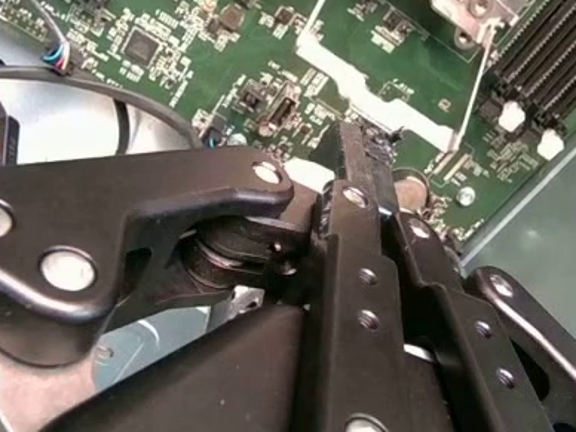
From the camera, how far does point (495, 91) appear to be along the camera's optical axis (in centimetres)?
21.4

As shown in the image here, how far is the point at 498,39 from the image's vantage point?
0.22 metres

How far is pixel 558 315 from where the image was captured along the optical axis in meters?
0.20

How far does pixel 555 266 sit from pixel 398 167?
0.244 ft

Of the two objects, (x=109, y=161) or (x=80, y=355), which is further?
(x=109, y=161)

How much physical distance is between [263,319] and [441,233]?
0.19 m

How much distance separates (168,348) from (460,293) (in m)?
0.12

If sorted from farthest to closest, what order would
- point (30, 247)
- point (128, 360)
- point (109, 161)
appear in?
1. point (128, 360)
2. point (109, 161)
3. point (30, 247)

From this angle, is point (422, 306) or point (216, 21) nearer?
point (422, 306)

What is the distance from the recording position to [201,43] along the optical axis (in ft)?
0.74

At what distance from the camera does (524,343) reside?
10.8 cm

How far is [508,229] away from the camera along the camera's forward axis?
24.8 cm

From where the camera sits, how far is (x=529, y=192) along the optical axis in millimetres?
245

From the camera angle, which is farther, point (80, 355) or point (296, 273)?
point (296, 273)

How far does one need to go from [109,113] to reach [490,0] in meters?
0.16

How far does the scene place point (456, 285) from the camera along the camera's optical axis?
0.11 meters

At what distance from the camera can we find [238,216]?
0.353 feet

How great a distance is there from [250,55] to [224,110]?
0.03 meters

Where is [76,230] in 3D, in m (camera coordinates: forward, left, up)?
(0.077, 0.027, -0.002)

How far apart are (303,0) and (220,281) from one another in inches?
5.53

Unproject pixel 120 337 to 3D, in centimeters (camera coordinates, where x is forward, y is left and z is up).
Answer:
(19.5, 5.4, -4.0)

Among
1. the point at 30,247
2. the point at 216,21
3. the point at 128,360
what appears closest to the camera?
the point at 30,247

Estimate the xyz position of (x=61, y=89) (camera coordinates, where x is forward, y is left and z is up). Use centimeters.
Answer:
(25.3, 9.7, 5.4)
